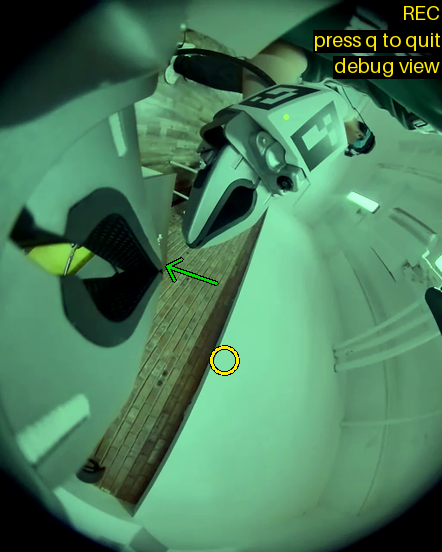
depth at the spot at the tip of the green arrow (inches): 45.8
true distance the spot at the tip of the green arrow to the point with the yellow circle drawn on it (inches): 36.1
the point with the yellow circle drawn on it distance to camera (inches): 30.2
